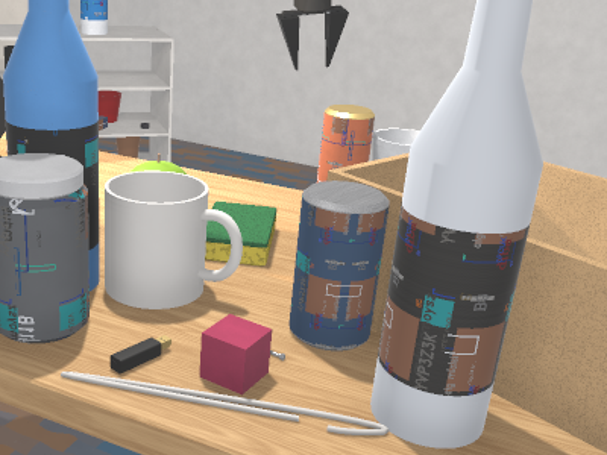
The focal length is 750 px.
depth from camera for the bottle at 463,225
(A) 44.3 centimeters (B) 26.9 centimeters
=> (A) 44.3 centimeters
what depth is the sponge at 251,229 at
(A) 434.3 centimeters (B) 135.0 centimeters (C) 75.2 centimeters (D) 242.1 centimeters
=> (C) 75.2 centimeters
how far away is pixel 73,203 from the sponge at 251,229
(A) 51.9 centimeters (B) 12.0 centimeters (C) 25.0 centimeters (D) 108.1 centimeters
=> (C) 25.0 centimeters
What's the distance to pixel 527,255 from the camera position?
(A) 37.5 centimeters (B) 52.7 centimeters
=> (B) 52.7 centimeters
Find the depth of the jar at 37,246.
(A) 144.3 centimeters (B) 86.9 centimeters (C) 239.7 centimeters (D) 52.3 centimeters
=> (D) 52.3 centimeters
Could you work out the distance between the jar at 37,246 and the mug at 161,238?
(A) 24.8 centimeters (B) 5.2 centimeters (C) 54.4 centimeters (D) 11.3 centimeters
=> (D) 11.3 centimeters
What's the camera's distance to the mug at 161,238?
(A) 88.1 centimeters (B) 60.7 centimeters (C) 41.9 centimeters (D) 28.9 centimeters
=> (B) 60.7 centimeters
